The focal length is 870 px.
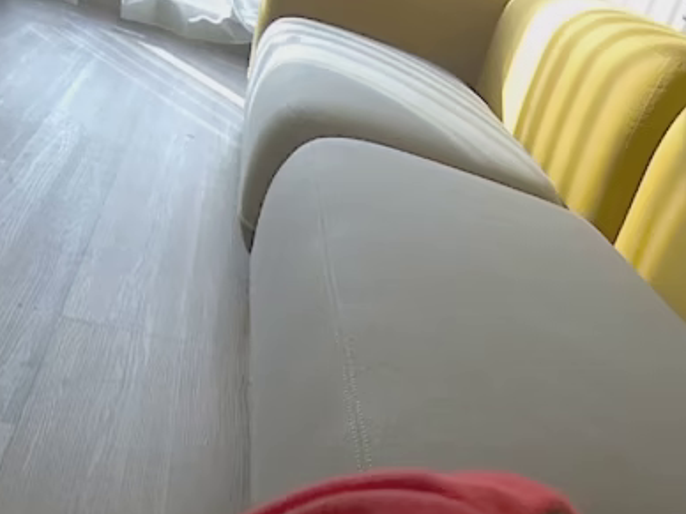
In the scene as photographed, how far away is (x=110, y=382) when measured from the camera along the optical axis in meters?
1.33

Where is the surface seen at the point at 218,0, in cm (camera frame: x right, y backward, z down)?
(-47.2, -390.4, -100.5)

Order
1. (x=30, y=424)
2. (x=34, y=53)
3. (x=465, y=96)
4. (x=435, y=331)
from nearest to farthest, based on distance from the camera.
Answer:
(x=435, y=331), (x=30, y=424), (x=465, y=96), (x=34, y=53)

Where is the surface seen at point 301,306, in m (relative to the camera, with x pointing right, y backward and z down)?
(-0.044, -1.017, 0.058)

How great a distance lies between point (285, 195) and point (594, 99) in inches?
31.46

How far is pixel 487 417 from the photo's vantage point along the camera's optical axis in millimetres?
729

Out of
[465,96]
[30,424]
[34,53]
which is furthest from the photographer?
[34,53]

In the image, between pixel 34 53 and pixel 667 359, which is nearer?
pixel 667 359

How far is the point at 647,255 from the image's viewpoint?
1446 millimetres

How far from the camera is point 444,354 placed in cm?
82.8

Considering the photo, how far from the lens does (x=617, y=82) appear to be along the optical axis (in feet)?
5.81

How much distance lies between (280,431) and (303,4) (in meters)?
2.17

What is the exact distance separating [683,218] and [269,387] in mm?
765

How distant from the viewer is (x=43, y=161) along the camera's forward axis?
2082mm

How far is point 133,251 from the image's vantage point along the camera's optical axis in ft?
5.83

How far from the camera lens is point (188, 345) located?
149.0 centimetres

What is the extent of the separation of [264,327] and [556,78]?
1223 millimetres

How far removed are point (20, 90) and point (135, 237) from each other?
878mm

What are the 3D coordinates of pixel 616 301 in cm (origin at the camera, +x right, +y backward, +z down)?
(35.6, -112.4, 5.6)

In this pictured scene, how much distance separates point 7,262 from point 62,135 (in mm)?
743

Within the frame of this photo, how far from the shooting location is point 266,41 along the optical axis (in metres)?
2.52

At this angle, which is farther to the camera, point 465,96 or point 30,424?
point 465,96
